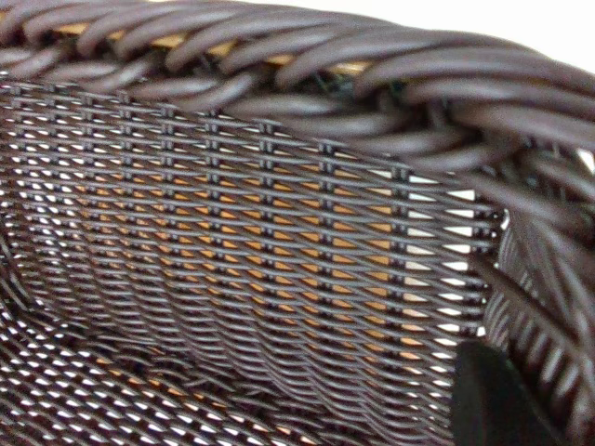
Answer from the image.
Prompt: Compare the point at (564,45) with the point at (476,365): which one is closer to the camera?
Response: the point at (476,365)

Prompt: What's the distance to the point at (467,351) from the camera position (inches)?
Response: approximately 4.7 in

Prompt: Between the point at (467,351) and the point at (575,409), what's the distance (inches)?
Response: approximately 0.9 in

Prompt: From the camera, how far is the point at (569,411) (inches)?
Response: approximately 4.4 in

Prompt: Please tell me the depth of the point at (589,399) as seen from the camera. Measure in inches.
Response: approximately 4.1 in

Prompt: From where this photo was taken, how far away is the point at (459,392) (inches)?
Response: approximately 4.6 in

